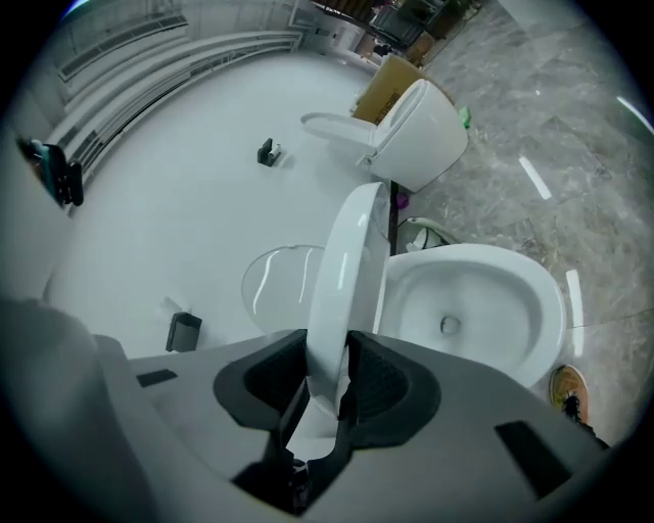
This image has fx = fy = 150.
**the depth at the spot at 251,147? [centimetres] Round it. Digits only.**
91

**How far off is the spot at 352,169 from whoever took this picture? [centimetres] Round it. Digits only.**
118

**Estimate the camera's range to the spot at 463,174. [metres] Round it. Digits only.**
0.67

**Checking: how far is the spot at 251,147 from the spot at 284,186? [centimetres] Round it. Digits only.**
43

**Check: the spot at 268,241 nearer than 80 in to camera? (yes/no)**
Yes.

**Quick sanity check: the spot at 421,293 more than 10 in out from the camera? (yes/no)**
Yes.

